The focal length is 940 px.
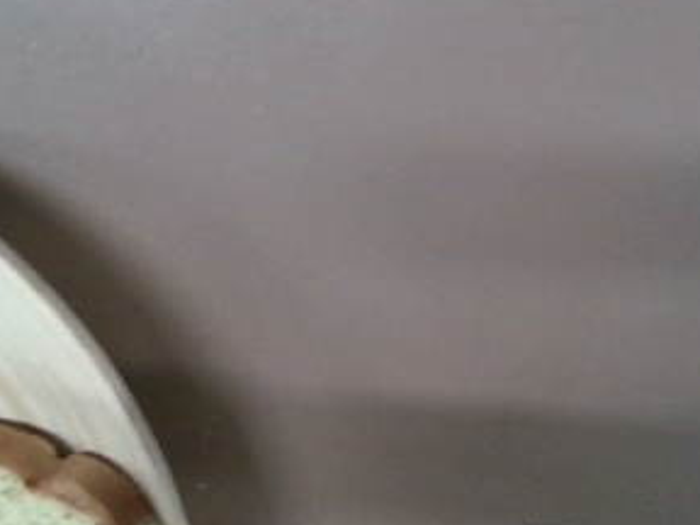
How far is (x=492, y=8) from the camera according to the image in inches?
9.80

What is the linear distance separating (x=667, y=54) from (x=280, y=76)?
103mm

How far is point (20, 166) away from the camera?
0.895ft

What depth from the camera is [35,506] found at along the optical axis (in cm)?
23.6

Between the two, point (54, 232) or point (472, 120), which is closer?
point (472, 120)

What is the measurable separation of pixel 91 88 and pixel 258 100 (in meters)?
0.049

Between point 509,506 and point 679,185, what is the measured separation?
0.336 feet

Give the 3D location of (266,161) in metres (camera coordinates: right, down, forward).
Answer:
(-0.024, -0.029, 0.264)

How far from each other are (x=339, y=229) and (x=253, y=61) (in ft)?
0.172

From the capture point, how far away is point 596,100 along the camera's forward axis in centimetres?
25.1

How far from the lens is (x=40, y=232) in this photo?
0.276 metres

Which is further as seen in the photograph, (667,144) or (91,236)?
(91,236)

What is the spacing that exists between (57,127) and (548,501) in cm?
17.8

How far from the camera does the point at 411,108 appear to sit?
0.256 m

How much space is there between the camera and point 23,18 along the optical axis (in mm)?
264

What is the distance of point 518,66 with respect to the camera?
251 millimetres

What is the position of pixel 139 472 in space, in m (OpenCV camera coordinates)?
(-0.054, 0.054, 0.243)

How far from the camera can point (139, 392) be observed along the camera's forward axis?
0.929 feet

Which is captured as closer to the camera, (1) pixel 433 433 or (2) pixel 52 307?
(2) pixel 52 307

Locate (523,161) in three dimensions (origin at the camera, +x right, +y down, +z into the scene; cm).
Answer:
(4.7, -2.8, 25.6)
